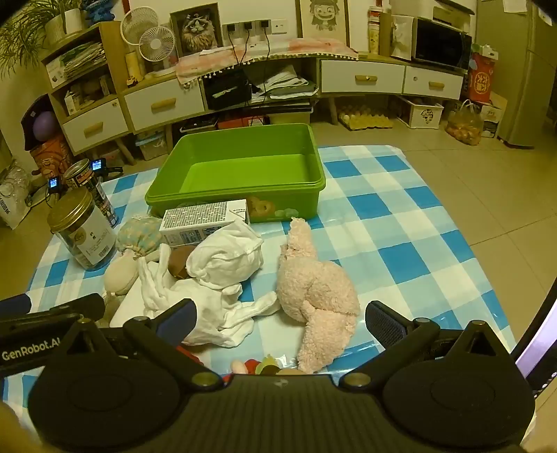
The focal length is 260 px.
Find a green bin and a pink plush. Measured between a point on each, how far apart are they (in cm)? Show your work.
Green bin: at (271, 166), depth ≈ 46.7 cm
Pink plush: at (316, 293), depth ≈ 23.2 cm
Gap across the image ≈ 19.4 cm
Depth gap = 46.7 - 23.2 = 23.5 cm
Total distance = √(gap across the image² + depth gap²) = √(19.4² + 23.5²) = 30.5 cm
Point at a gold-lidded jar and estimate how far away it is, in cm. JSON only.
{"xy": [74, 219], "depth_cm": 26.8}
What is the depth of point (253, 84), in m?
1.064
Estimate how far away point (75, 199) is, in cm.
28.2
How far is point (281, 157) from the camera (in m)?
0.484
